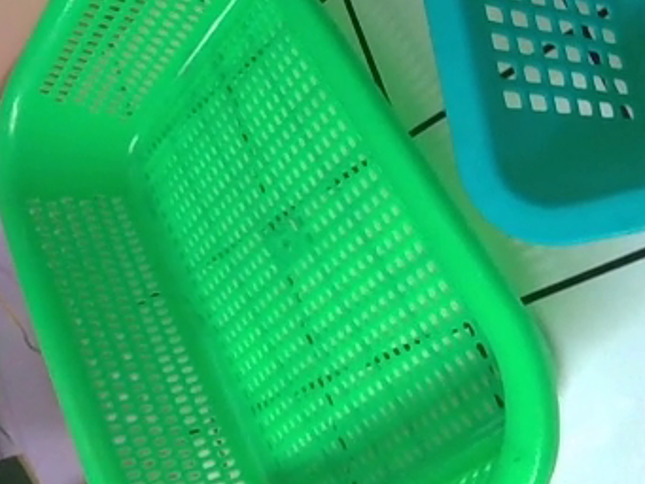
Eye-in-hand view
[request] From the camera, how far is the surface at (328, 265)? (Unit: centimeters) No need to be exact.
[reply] about 42cm
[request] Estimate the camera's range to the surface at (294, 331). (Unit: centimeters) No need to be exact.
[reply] about 43cm
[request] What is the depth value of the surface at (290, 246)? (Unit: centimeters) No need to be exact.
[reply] about 44cm
